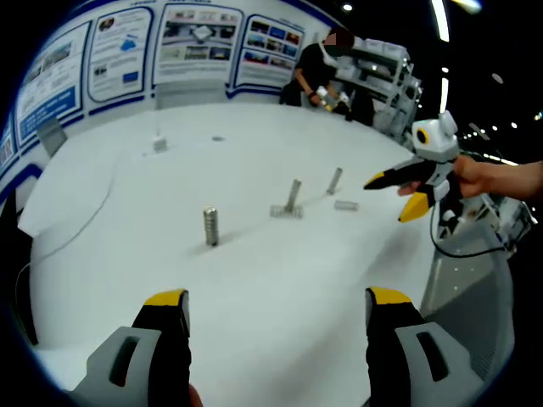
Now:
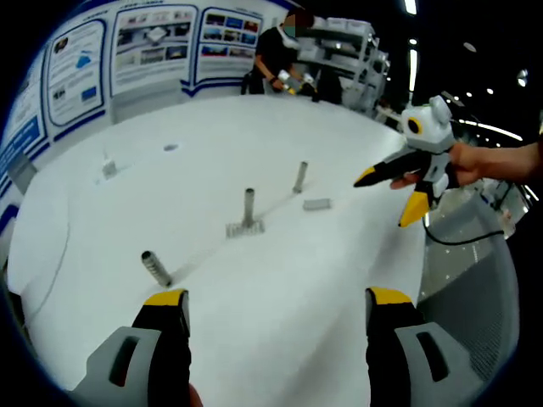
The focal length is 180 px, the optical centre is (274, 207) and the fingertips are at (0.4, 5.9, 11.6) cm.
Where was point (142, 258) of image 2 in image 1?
[204, 211]
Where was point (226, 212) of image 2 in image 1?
[270, 197]
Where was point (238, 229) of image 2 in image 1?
[281, 211]
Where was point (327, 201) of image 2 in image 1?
[354, 204]
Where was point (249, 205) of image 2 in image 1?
[292, 193]
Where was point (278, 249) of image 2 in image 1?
[312, 233]
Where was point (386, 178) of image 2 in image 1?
[394, 184]
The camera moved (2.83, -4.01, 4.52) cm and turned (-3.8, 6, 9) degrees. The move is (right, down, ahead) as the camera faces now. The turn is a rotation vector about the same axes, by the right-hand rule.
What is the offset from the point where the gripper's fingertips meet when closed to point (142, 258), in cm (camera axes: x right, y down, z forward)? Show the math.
Same point in image 1: (204, 211)
Lens distortion: too large to triangulate
Depth ≈ 12.6 cm
Right of the camera ≈ -11.8 cm
Down from the camera ≈ 4.6 cm
Offset = (right, down, depth) − fingertips = (-11.8, 4.6, 12.6) − (0.4, 5.9, 11.6) = (-12.2, -1.3, 1.0) cm
Between the fingers? no
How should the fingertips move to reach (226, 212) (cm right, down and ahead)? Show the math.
Same point in image 1: (270, 197)
Lens distortion: small
Corrected for the turn = (270, 197) rotated by (3.8, -6, -9) degrees = (249, 187)
Parallax in y = 187 − 212 = -25 px
Pixels from centre = 187 − 207 = -20 px
Depth = (focal length × move down − pixels from centre × move ahead) / parallax = (180 × (-4.01) − (-20) × 4.52) / (-25) = (-721.8 − (-90.4)) / (-25) = -631.4 / (-25) = 25.3 cm
Right of the camera ≈ -7.0 cm
Down from the camera ≈ 0.7 cm
Offset = (right, down, depth) − fingertips = (-7.0, 0.7, 25.3) − (0.4, 5.9, 11.6) = (-7.4, -5.2, 13.7) cm
Between the fingers? no
